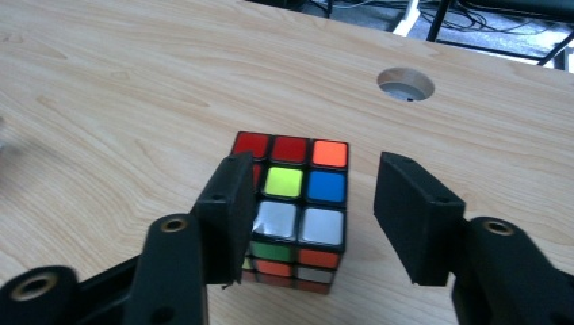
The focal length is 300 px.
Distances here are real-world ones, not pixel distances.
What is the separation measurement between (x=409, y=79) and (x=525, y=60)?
1.486 m

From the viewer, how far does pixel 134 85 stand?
0.266 metres

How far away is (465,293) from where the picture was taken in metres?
0.066

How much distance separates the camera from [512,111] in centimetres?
23.7

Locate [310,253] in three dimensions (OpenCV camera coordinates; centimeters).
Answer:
(0.9, 3.6, 11.5)

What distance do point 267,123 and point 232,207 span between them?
0.541 ft

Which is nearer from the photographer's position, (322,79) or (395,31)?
(322,79)

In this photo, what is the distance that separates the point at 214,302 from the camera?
14.9 cm

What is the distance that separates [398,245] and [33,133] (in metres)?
0.276

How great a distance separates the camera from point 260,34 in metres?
0.322

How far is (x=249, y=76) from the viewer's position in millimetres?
273

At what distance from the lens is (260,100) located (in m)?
0.250

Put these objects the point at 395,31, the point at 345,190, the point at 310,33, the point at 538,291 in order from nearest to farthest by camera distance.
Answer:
the point at 538,291, the point at 345,190, the point at 310,33, the point at 395,31

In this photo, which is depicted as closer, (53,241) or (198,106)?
(53,241)

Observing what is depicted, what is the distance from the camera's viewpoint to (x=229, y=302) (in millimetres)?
148

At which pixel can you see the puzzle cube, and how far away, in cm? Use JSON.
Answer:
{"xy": [294, 203], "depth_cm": 12.2}

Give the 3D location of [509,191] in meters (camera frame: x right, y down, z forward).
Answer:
(0.144, 0.019, 0.188)

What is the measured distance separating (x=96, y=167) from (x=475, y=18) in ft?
6.528
